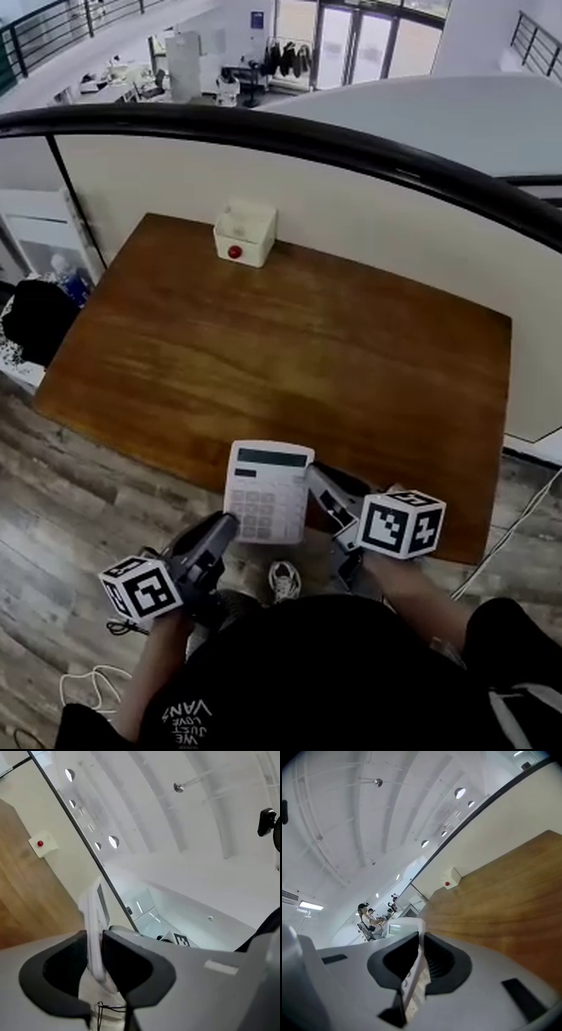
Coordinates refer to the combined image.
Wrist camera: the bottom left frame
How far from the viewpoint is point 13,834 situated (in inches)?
9.70

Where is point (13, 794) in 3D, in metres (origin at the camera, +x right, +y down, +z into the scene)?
(-0.657, -0.546, 0.262)

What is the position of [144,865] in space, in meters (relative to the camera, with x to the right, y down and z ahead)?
(0.198, -0.883, 4.203)

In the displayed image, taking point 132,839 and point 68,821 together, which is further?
point 132,839

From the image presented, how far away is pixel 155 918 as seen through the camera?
4.533 metres

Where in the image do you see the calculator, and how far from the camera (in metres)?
[95, 925], 0.102 metres

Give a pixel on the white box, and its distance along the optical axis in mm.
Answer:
(41, 843), 385 mm

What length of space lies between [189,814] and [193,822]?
0.715 ft

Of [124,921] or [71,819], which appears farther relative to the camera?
[124,921]

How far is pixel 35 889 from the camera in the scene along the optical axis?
0.279 metres

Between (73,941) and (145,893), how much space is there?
412.1cm

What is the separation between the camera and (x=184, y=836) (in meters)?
3.217

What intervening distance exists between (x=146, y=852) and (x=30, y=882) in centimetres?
470.7

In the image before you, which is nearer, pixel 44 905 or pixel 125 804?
pixel 44 905

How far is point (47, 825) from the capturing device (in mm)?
443

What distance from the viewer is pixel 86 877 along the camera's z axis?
2.163 feet

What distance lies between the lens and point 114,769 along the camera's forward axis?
263.7 centimetres

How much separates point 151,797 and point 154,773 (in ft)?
2.227

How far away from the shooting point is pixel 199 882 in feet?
8.811
